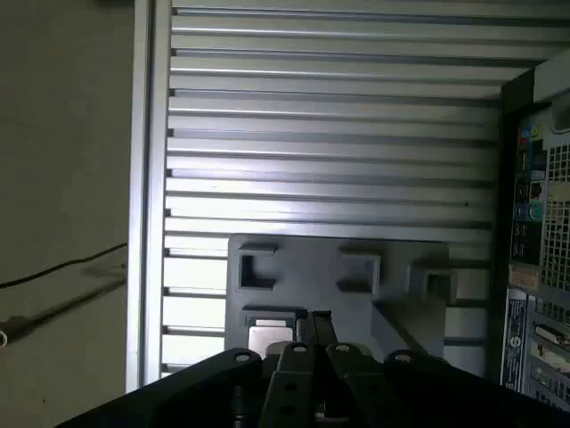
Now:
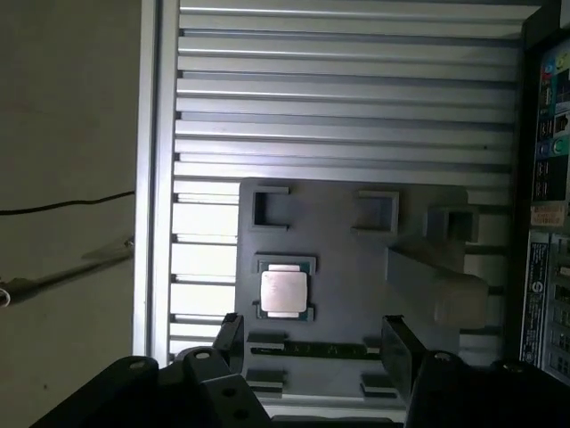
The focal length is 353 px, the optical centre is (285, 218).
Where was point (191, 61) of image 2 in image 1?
[183, 119]
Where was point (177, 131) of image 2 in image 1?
[168, 188]
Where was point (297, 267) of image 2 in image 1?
[284, 323]
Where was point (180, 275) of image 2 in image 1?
[171, 326]
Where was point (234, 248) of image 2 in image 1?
[224, 300]
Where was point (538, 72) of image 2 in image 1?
[516, 137]
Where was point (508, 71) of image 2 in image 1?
[488, 131]
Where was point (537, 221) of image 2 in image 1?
[514, 281]
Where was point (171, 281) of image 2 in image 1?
[162, 332]
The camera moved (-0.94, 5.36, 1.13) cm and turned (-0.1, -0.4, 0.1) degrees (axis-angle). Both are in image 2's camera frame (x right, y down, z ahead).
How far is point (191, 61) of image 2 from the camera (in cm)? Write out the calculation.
Same point in image 1: (183, 119)
Lens distortion: small
With the camera's turn undone = (183, 119) rotated by (0.1, 0.4, -0.1) degrees = (185, 119)
Shift in y = 119 - 61 = 58 px
Pixels from centre = 119 - 218 = -99 px
Depth = (focal length × move down - pixels from centre × move ahead) / shift = (353 × 5.36 - (-99) × 1.13) / 58 = (1892.08 - (-111.87)) / 58 = 2003.95 / 58 = 34.6 cm
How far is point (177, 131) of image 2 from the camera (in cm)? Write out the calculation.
Same point in image 1: (168, 188)
Lens distortion: small
With the camera's turn undone = (168, 188) rotated by (0.1, 0.4, -0.1) degrees = (171, 188)
Shift in y = 188 - 131 = 57 px
Pixels from centre = 188 - 218 = -30 px
Depth = (focal length × move down - pixels from centre × move ahead) / shift = (353 × 5.36 - (-30) × 1.13) / 57 = (1892.08 - (-33.9)) / 57 = 1925.98 / 57 = 33.8 cm
